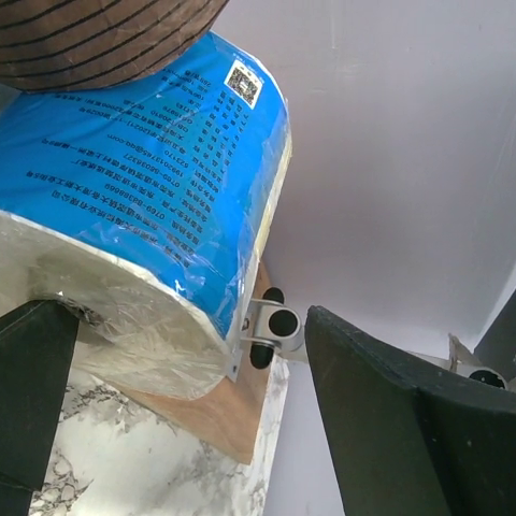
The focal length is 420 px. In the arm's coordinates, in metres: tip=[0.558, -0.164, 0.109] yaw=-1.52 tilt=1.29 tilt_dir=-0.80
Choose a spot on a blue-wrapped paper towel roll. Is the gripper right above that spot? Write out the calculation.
Blue-wrapped paper towel roll: pixel (116, 183)
Where the gripper would land: (2, 293)
Error right in the image ≈ -0.042 m, after correcting for the viewing angle (in raw pixels, the point is right of the landing spot)
Error up in the image ≈ 0.046 m
Image right, in the arm's axes = (cos(yaw), sin(yaw)) = (cos(-1.52), sin(-1.52)) = (0.051, -0.999)
Image up, in the arm's axes = (-sin(yaw), cos(yaw)) = (0.999, 0.051)
Move = error right * image right + error up * image up = -0.042 * (0.051, -0.999) + 0.046 * (0.999, 0.051) = (0.044, 0.044) m
Target = tip + move = (0.558, -0.164) + (0.044, 0.044) = (0.602, -0.120) m
Distance to move = sqrt(0.044^2 + 0.044^2) = 0.062 m
Lined up (within 0.02 m)? 0.062 >= 0.02, so no
